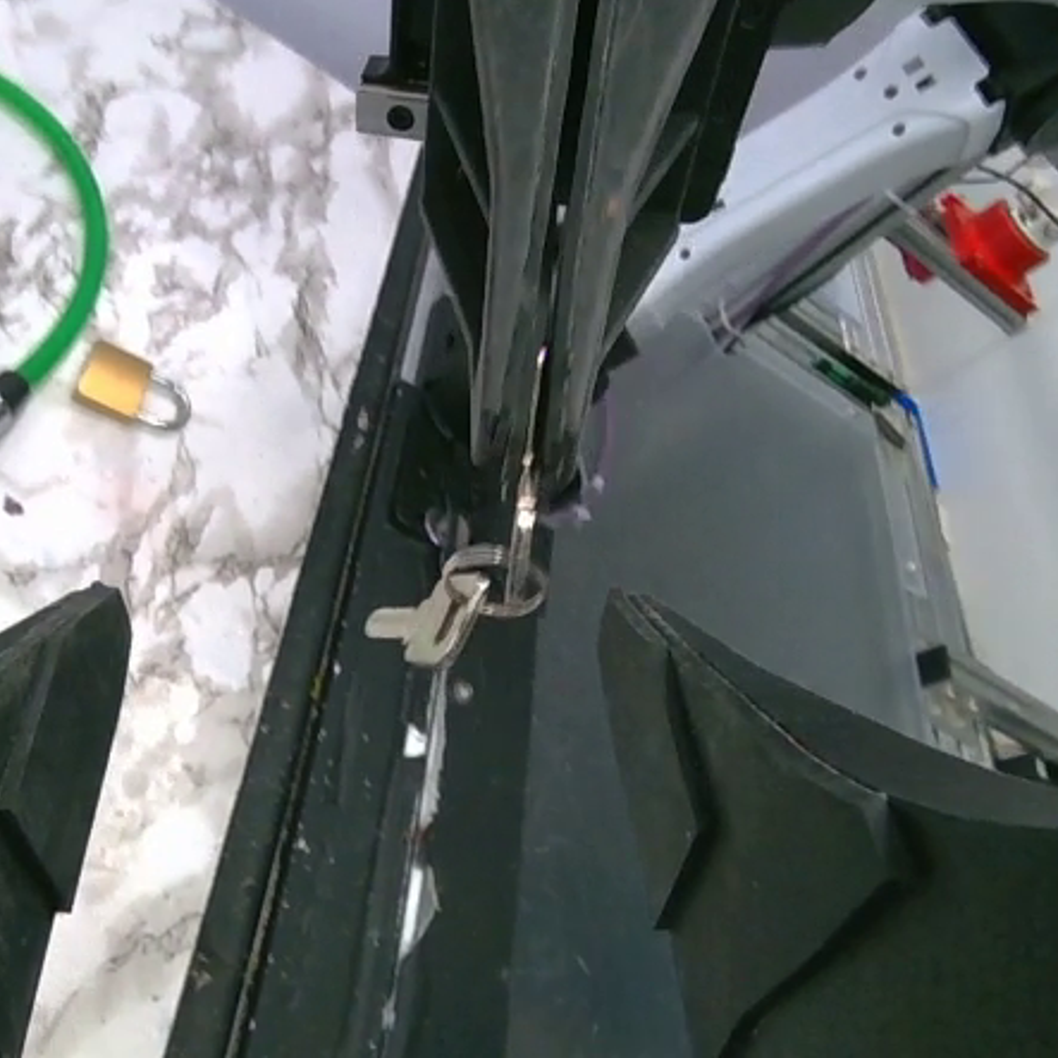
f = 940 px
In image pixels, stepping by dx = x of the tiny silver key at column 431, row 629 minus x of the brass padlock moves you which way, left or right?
Right

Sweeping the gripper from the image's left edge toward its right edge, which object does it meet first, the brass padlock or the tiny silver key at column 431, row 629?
The brass padlock

